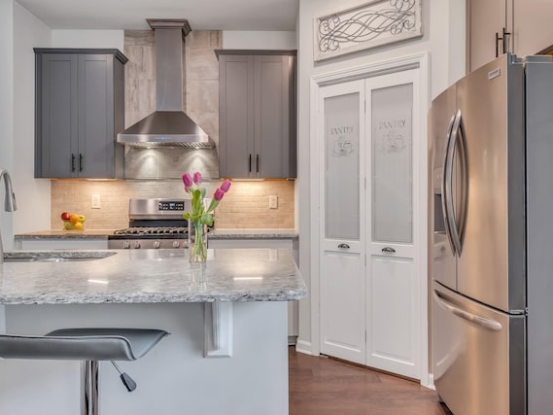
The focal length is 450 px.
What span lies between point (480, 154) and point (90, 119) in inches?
129

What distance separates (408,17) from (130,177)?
2.79 m

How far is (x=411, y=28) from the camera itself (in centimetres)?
296

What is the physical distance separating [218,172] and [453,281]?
100 inches

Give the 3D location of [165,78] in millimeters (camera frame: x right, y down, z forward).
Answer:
(-1013, -1182, 4085)

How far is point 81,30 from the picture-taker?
425cm

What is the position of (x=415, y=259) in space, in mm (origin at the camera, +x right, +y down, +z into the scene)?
(918, 347, 2932)

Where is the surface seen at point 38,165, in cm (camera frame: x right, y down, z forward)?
(-210, -37, 394)

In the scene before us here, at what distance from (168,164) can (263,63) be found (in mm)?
1306

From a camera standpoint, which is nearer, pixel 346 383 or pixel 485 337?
pixel 485 337

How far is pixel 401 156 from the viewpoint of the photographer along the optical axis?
306 centimetres

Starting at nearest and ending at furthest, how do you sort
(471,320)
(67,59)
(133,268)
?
1. (133,268)
2. (471,320)
3. (67,59)

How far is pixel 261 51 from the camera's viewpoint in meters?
3.89

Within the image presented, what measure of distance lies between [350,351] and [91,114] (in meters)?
2.95

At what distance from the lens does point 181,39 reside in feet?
13.4

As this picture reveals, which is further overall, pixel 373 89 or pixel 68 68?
pixel 68 68

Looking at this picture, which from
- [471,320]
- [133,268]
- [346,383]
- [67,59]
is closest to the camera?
[133,268]

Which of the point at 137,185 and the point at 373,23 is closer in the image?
the point at 373,23

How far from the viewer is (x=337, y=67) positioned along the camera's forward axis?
3363mm

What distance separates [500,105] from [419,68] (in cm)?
118

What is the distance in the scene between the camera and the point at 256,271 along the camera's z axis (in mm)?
1586

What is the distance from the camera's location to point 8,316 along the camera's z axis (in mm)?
1593

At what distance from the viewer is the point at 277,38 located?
168 inches
